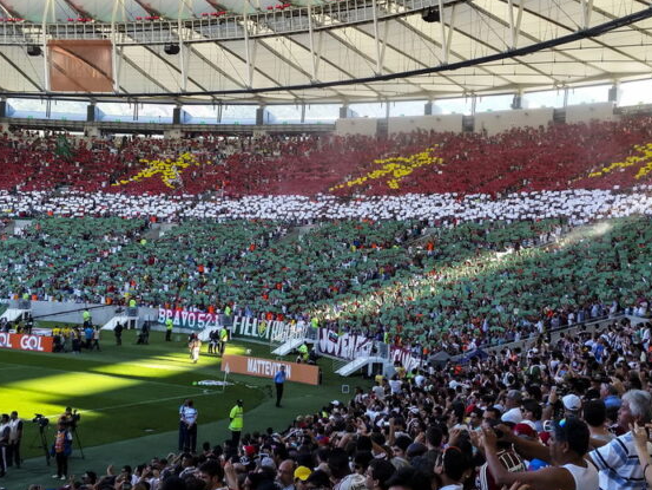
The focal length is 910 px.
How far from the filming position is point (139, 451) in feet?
67.0

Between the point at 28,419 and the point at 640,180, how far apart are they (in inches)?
1318

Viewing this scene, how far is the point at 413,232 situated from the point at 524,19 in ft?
39.8

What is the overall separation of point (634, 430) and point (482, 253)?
36.1 m

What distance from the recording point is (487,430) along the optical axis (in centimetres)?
565

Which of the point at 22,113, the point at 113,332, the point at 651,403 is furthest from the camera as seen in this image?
the point at 22,113

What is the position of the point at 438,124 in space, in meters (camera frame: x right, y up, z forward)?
(7.78, 8.33, 62.92)

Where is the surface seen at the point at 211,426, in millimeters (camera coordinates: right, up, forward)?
(-2923, -4652, 23282)

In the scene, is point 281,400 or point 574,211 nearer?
point 281,400

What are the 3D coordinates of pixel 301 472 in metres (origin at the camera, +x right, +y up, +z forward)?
(-0.25, -2.32, 9.25)

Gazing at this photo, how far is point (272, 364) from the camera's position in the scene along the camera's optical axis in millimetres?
30812

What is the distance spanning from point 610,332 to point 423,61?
3020 centimetres

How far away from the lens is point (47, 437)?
21.2 meters

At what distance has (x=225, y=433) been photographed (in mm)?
22520

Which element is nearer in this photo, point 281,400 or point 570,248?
point 281,400

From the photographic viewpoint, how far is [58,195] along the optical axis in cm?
6349

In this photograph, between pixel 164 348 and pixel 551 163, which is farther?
pixel 551 163

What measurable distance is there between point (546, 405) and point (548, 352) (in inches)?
487

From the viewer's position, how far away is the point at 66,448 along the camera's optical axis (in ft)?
59.1

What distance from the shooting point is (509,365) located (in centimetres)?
2209

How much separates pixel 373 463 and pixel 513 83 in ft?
178

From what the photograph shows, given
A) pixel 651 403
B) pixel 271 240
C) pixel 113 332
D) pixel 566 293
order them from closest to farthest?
pixel 651 403, pixel 566 293, pixel 113 332, pixel 271 240

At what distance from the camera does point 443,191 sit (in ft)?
173
